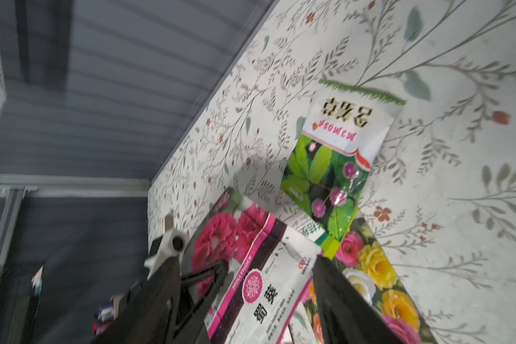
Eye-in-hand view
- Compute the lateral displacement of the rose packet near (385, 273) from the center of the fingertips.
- 12.2 cm right
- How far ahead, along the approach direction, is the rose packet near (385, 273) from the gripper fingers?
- 6.8 cm
